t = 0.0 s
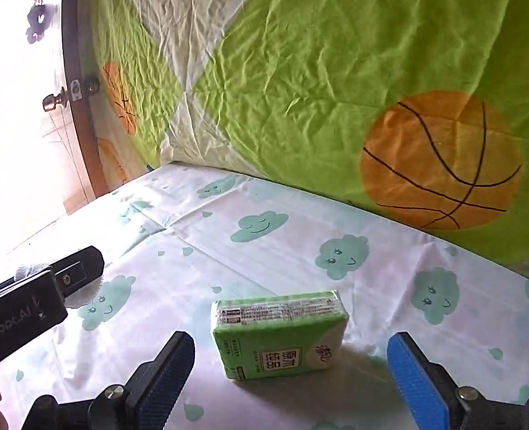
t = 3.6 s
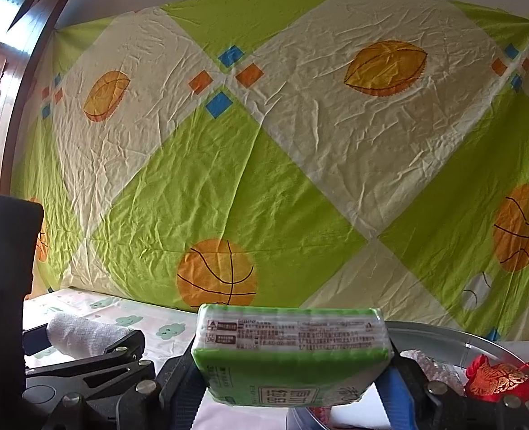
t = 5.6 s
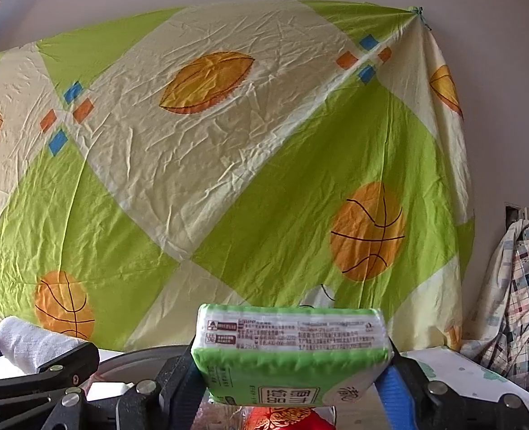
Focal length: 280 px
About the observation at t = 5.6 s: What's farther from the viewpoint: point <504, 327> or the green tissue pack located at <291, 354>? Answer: Point <504, 327> lies farther out.
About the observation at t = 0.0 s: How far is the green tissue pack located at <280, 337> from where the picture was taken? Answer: About 4.9 inches.
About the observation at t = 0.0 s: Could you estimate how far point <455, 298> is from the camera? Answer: 7.3 inches.
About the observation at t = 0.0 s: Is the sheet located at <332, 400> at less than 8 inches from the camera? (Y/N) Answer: Y
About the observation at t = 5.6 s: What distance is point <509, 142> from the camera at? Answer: It's about 19.0 inches away.
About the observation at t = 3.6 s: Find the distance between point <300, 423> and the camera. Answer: 6.3 inches, roughly.
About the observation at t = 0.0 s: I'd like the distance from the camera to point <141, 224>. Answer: The depth is 12.7 inches.
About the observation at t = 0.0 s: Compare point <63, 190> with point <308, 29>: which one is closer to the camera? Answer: Point <308, 29>, it seems.
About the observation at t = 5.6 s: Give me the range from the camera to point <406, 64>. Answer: Somewhere near 18.0 inches.
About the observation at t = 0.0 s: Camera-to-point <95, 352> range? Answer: Depth: 6.6 inches.
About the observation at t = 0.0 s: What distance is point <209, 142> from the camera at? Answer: The camera is 15.1 inches from point <209, 142>.
